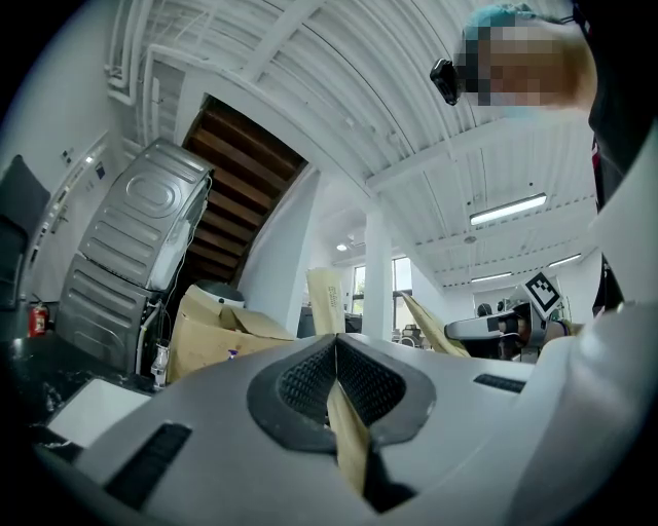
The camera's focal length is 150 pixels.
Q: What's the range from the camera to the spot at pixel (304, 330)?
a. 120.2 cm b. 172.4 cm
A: a
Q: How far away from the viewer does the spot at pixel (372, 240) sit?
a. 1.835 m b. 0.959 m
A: a
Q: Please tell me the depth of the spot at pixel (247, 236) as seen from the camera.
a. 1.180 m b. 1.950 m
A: b
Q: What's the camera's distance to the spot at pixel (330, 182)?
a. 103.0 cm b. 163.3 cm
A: b
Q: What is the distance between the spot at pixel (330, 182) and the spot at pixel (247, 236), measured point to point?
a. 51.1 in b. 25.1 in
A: a
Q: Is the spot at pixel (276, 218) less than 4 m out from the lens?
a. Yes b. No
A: a
